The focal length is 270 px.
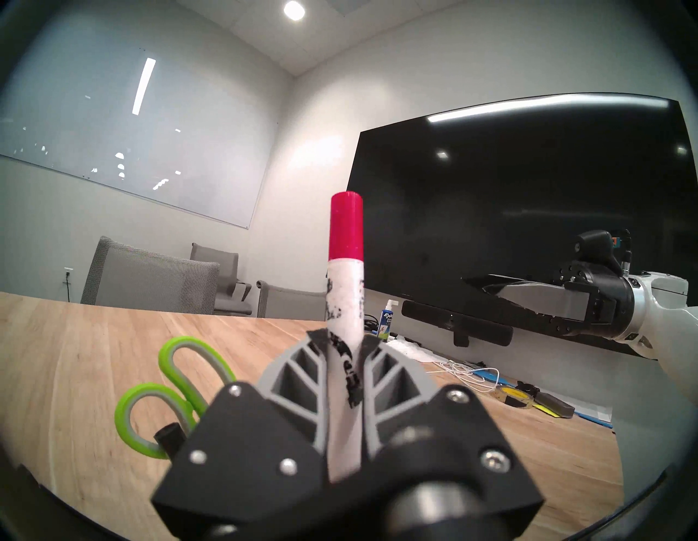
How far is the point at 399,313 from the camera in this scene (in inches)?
54.33

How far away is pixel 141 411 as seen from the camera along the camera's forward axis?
0.301m

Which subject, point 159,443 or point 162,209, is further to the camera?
point 162,209

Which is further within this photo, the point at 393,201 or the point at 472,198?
the point at 393,201

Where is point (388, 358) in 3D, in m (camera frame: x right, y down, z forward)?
(0.016, 0.035, 0.100)

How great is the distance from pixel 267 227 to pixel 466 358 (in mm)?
1989

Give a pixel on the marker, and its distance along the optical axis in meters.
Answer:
(345,264), 0.117 meters

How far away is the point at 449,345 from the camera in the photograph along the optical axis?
3.861 feet

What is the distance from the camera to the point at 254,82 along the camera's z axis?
8.060ft

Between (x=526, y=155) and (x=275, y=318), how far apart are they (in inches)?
48.56

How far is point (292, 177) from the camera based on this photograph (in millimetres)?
2303

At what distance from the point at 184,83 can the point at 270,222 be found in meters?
1.462

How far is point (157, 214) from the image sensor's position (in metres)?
2.068

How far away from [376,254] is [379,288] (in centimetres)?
18.0

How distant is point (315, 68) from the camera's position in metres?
2.501

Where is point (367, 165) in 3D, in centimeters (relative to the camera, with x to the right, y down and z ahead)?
(12.0, -60.0, 152.9)

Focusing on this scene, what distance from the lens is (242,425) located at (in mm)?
64

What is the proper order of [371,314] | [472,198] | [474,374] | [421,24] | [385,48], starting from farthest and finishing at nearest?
1. [385,48]
2. [421,24]
3. [371,314]
4. [472,198]
5. [474,374]
